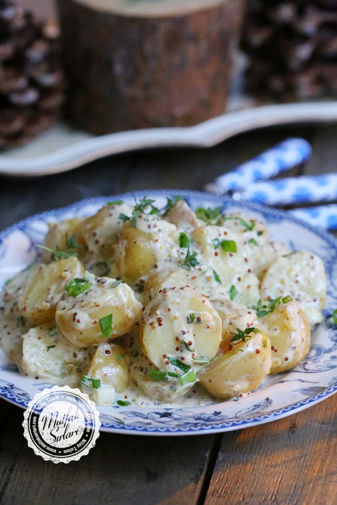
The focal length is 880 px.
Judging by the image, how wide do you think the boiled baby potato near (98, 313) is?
1.3 in.
